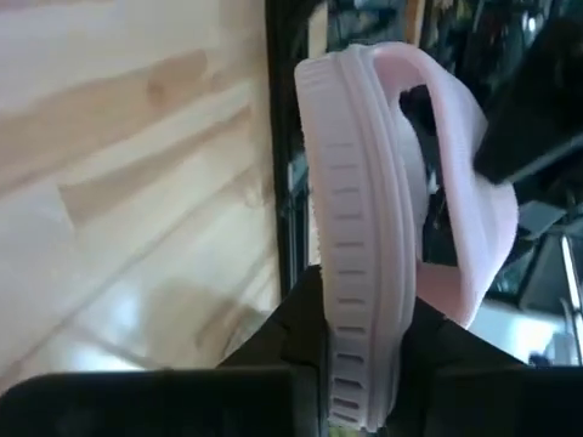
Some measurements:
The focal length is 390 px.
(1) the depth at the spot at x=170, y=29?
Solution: The range from the camera to the spot at x=170, y=29 is 311 millimeters.
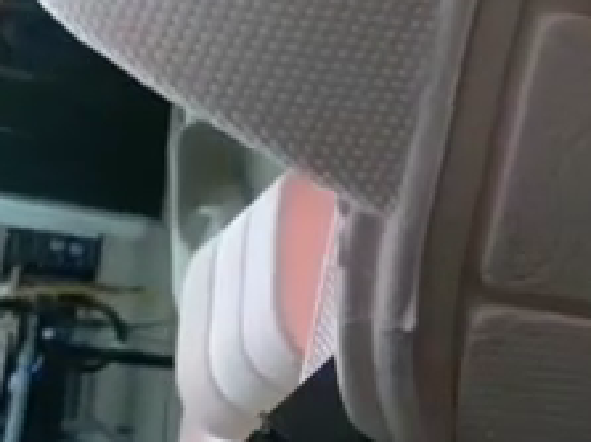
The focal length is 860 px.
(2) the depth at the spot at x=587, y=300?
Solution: The range from the camera to the spot at x=587, y=300 is 71 millimeters.
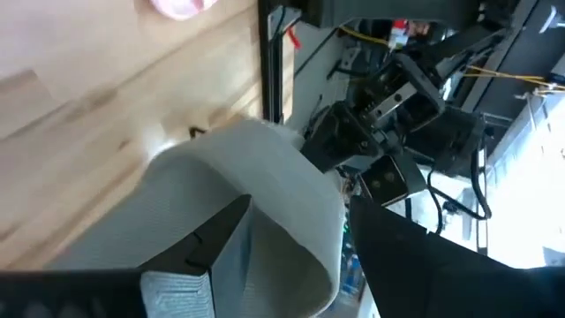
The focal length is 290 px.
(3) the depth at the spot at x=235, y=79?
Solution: The range from the camera to the spot at x=235, y=79 is 571 millimeters.
